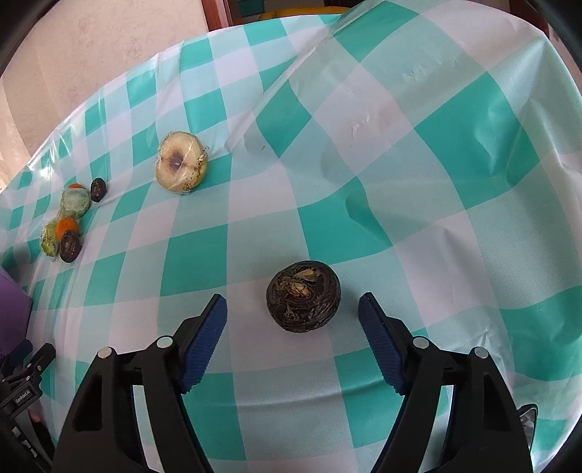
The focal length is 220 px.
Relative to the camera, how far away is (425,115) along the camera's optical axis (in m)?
0.091

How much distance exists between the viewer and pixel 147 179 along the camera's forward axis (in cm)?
24.7

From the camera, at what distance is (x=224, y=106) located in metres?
0.252

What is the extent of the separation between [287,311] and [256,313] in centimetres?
2.8

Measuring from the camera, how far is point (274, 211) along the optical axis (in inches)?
6.94

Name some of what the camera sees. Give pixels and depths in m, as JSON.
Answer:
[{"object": "checked tablecloth", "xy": [455, 146], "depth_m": 0.085}, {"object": "dark fruit", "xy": [303, 295], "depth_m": 0.105}]

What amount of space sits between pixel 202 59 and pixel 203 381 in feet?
1.282

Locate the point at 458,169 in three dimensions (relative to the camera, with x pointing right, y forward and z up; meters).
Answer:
(0.086, 0.088, 0.038)

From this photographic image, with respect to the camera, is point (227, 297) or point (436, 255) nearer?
point (436, 255)

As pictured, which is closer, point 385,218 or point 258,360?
point 258,360

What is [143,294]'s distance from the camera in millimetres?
138

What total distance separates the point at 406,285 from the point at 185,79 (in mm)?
373

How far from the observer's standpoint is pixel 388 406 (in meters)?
0.081

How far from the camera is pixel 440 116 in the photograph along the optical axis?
0.276ft

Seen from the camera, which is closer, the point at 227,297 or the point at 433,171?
the point at 433,171

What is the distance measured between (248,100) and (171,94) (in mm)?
133

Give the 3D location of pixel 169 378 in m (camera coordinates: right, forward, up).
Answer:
(-0.039, 0.054, -0.044)

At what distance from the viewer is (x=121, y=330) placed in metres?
0.119
